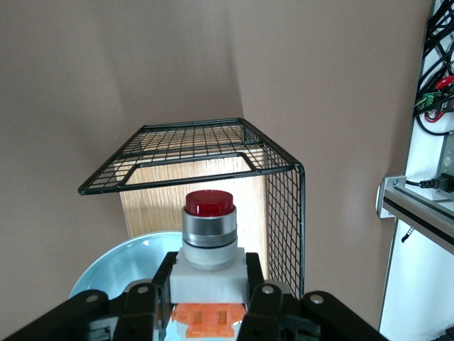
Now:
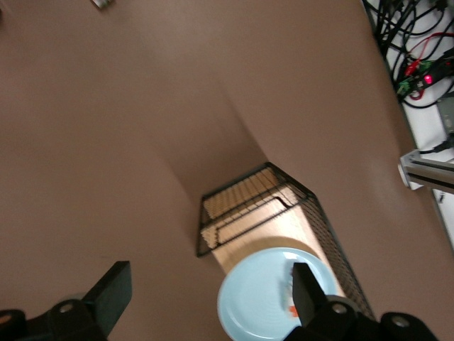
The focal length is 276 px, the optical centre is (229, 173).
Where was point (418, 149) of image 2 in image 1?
[406, 177]
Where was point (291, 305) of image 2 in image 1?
[201, 301]
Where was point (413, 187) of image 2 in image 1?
[381, 215]
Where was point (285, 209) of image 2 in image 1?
[248, 170]
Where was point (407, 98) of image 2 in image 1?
[422, 115]
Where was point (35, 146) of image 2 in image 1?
out of view
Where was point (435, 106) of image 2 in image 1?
[442, 138]
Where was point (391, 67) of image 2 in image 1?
[423, 72]
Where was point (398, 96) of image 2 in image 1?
[414, 108]
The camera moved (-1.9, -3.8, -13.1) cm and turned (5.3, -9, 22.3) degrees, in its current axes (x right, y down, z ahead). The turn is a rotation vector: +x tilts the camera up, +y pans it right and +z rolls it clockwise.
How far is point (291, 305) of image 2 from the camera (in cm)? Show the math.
Same point in image 1: (201, 301)
Lens distortion: small
With the camera's turn undone = (201, 301) rotated by (-5.3, 9, -22.3) degrees = (302, 327)
Parallax in y = 327 - 305 = 22 px
Pixels from centre = 327 - 173 = 154 px
Depth = (focal length · move down - pixels from centre · move ahead) / parallax = (276 · (-3.8) - 154 · (-13.1)) / 22 = (-1048.8 - (-2017.4)) / 22 = 968.6 / 22 = 44.0 cm
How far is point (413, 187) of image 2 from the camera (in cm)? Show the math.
Same point in image 1: (381, 215)
Lens distortion: small
With the camera's turn undone = (381, 215) rotated by (-5.3, 9, -22.3) degrees = (455, 169)
Parallax in x = 455 - 413 = 42 px
Pixels from centre = 455 - 229 = 226 px
Depth = (focal length · move right - pixels from centre · move ahead) / parallax = (276 · (-1.9) - 226 · (-13.1)) / 42 = (-524.4 - (-2960.6)) / 42 = 2436.2 / 42 = 58.0 cm
